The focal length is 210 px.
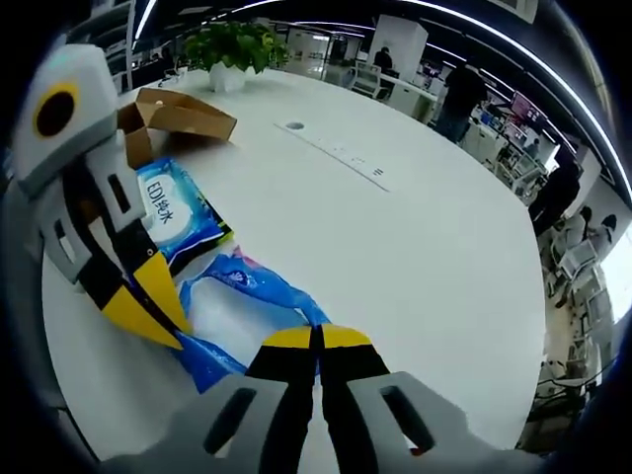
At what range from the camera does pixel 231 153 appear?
0.31m

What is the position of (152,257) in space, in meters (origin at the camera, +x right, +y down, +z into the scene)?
(-0.082, 0.012, 0.080)

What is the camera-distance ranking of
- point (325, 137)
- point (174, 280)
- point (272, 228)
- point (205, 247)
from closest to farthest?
point (174, 280), point (205, 247), point (272, 228), point (325, 137)

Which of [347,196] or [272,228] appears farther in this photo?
[347,196]

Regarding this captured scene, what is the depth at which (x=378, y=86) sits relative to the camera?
7.827 ft

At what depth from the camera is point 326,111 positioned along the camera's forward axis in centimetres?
52.1

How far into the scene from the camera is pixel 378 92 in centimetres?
247.1

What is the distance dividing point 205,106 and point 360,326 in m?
0.50

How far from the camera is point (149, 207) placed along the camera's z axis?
0.553 feet

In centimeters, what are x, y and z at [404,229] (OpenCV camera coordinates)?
(11.8, -0.5, 26.3)

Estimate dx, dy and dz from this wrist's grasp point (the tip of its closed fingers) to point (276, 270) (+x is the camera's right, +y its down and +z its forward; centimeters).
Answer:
(-4.9, -2.0, 6.8)

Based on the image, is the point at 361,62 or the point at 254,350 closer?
the point at 254,350

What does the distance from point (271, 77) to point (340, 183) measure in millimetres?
916

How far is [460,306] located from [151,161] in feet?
1.52

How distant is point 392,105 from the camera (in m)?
2.43

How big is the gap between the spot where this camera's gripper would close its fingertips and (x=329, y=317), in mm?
51

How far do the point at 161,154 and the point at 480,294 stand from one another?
0.57 m

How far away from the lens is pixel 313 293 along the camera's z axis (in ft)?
0.61

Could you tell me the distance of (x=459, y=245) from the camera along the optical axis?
26.6 centimetres

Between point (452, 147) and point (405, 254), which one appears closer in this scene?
point (405, 254)

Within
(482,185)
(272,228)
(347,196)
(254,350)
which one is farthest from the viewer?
(482,185)

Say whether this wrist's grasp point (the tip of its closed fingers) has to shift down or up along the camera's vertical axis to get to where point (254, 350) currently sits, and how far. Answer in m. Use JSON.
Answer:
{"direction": "down", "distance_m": 0.037}

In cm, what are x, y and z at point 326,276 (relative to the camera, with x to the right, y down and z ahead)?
(0.9, 4.3, 20.0)

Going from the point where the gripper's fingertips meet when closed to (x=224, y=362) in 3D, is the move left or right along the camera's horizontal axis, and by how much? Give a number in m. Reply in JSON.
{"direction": "left", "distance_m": 0.060}

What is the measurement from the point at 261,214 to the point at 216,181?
9.4cm

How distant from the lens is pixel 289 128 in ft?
1.31

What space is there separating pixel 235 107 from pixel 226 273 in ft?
1.71
